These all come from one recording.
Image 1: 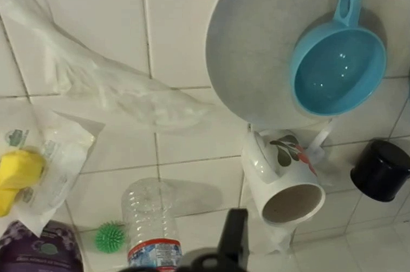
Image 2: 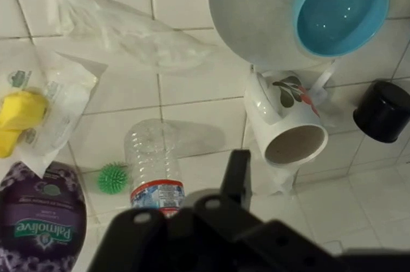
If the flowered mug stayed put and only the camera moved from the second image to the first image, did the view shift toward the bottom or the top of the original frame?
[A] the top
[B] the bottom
[A]
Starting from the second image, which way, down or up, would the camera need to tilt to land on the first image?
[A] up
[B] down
[A]
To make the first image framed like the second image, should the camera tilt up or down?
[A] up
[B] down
[B]
